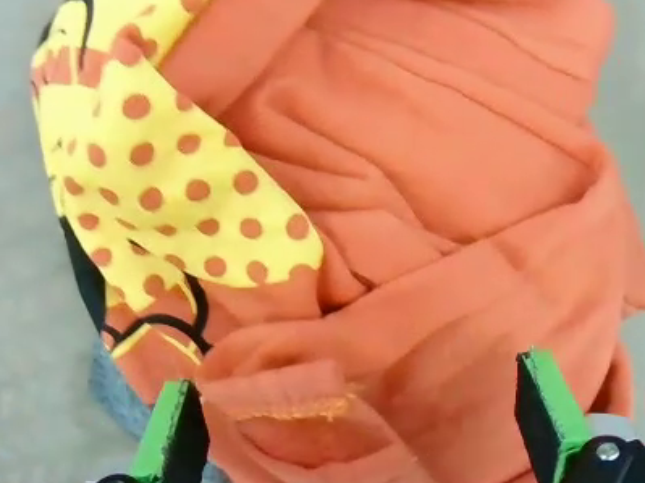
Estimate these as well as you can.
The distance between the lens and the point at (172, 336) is 7 inches.
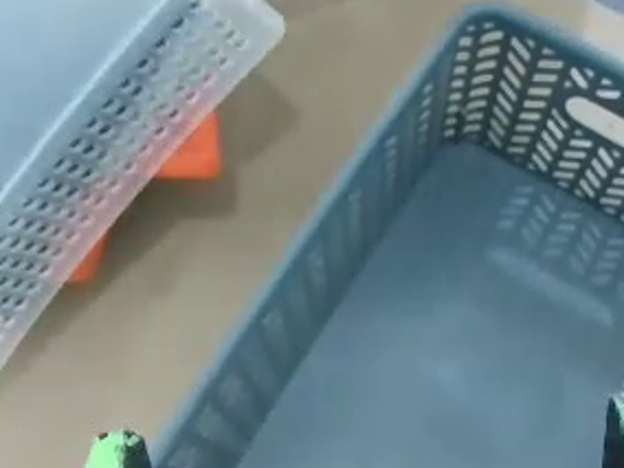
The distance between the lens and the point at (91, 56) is 14 inches.
